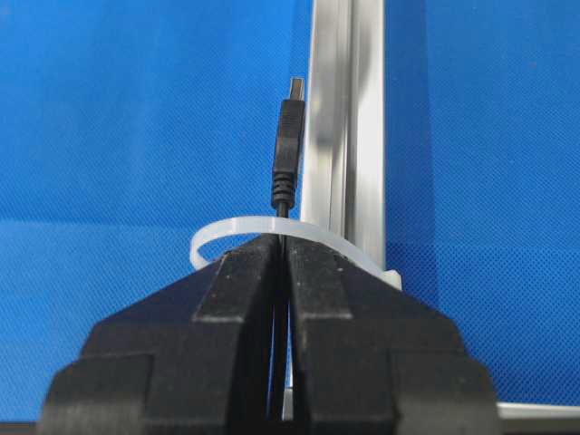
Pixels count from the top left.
distance from camera to the spot at (399, 224) in cm? Just the number.
23.2
distance from camera to the spot at (205, 387) in cm? Just the number.
6.9
distance from camera to the spot at (274, 49) in cm? Just the number.
27.1
distance from camera to the spot at (207, 219) in cm? Just the number.
23.7
distance from camera to the spot at (98, 364) in cm? Just the number.
7.2
distance from camera to the spot at (328, 403) in cm? Just the number.
6.7
For this image, determine the depth of the spot at (84, 66). I need it in cm. Just the number.
27.2
I'd like to know the distance between the spot at (205, 387) and the spot at (207, 219). I need it in cm. Just the number.
17.1
